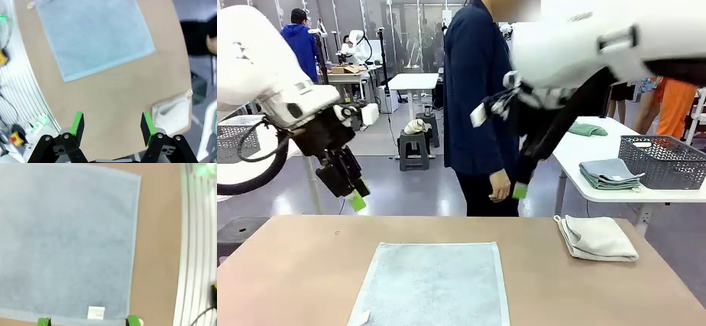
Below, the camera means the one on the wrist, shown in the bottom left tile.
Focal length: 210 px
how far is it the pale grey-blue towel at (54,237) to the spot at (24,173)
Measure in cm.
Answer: 16.3
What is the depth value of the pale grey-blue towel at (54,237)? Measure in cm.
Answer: 41.5
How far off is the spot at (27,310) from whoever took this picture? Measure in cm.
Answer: 38.1
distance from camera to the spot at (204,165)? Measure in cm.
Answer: 67.4
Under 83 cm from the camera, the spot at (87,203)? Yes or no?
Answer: Yes.
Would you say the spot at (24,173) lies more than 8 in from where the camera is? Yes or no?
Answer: Yes.
